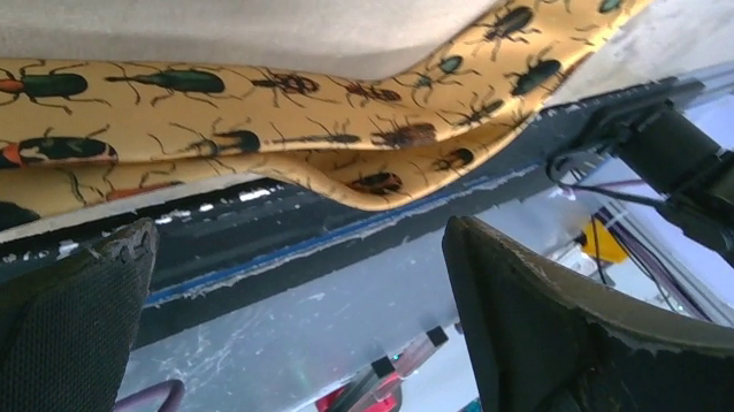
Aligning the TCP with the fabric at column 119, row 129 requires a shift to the left.
